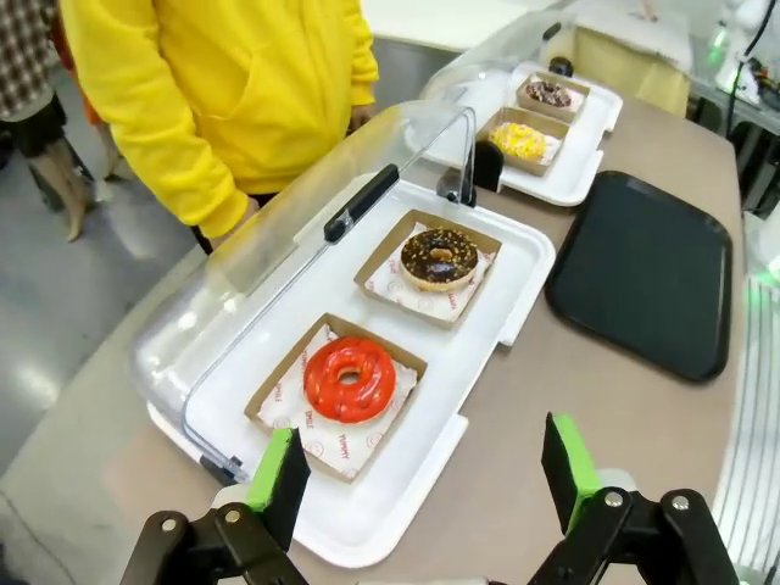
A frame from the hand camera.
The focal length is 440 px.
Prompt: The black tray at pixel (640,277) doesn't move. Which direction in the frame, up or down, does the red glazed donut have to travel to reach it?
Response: up

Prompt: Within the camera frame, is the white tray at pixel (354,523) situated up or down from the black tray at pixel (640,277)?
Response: down

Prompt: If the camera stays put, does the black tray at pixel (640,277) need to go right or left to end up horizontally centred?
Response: left

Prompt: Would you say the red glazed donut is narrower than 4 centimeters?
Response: no

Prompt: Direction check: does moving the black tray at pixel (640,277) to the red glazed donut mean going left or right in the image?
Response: left

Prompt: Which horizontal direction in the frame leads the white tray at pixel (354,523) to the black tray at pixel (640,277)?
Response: right

